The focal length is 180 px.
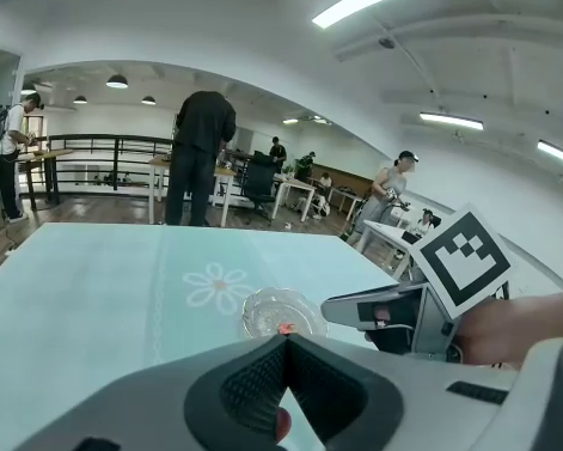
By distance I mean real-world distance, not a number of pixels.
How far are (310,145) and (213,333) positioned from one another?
6538mm

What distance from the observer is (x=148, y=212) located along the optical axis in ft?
6.947

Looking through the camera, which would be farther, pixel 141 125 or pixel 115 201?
pixel 141 125

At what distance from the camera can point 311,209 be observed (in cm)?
444.9

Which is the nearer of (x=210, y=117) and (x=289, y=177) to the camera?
(x=210, y=117)

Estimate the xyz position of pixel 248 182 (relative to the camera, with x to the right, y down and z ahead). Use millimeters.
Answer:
(-535, -700, 2890)

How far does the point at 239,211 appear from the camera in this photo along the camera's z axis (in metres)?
3.088

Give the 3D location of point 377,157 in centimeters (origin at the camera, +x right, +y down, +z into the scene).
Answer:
(268.7, -199.2, 473.7)

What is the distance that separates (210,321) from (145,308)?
0.119 meters

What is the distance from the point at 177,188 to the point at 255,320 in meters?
1.717

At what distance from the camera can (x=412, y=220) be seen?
3942 millimetres

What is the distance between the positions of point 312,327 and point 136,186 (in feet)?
11.846

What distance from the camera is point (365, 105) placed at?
11.862ft

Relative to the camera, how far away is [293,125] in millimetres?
5690

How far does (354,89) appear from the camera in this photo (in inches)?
131.54

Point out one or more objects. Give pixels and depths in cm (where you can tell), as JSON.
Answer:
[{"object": "plate", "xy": [263, 304], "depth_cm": 32.6}, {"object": "shrimp", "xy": [286, 330]}, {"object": "person", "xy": [199, 157], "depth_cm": 156.7}]

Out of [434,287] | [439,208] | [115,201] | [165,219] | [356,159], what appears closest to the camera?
[434,287]

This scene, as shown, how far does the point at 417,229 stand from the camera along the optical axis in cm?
361.3
